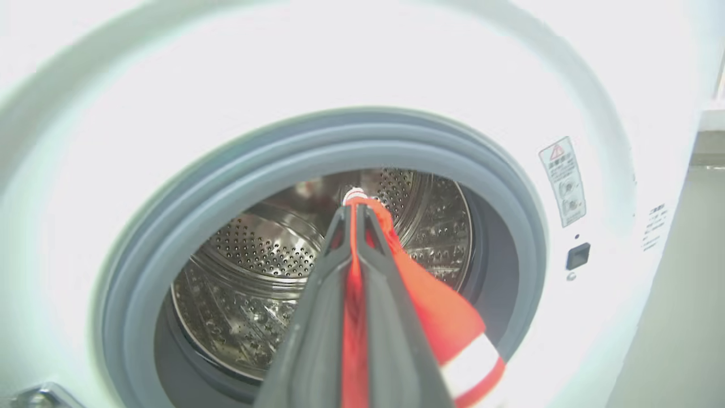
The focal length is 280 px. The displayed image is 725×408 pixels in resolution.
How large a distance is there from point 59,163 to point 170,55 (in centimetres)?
7.8

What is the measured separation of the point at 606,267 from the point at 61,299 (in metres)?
0.41

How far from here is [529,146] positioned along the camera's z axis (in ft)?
0.62

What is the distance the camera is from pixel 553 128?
0.18 metres

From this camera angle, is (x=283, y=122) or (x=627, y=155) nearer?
(x=283, y=122)

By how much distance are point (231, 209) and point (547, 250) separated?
0.24m

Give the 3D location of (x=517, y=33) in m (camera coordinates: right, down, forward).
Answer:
(0.086, -0.089, 0.150)

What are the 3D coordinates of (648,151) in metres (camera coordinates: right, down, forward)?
(0.205, -0.032, 0.191)

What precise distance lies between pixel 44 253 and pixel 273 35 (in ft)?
0.54

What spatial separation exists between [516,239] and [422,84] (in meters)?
0.15

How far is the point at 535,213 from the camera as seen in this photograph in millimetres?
210

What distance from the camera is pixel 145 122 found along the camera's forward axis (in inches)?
5.24

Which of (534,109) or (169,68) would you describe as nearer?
(169,68)

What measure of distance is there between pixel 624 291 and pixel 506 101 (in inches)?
9.35

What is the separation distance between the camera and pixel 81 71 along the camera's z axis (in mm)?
108

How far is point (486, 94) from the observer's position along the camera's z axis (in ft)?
0.54

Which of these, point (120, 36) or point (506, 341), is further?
point (506, 341)

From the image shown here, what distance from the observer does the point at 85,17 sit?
102 millimetres

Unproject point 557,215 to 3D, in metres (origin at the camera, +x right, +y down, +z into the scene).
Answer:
(0.156, 0.014, 0.220)

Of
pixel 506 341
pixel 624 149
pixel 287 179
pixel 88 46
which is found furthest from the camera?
pixel 506 341

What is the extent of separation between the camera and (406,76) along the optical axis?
0.15 meters

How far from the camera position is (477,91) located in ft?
0.54

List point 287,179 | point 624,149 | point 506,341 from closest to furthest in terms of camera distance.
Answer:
point 287,179 → point 624,149 → point 506,341
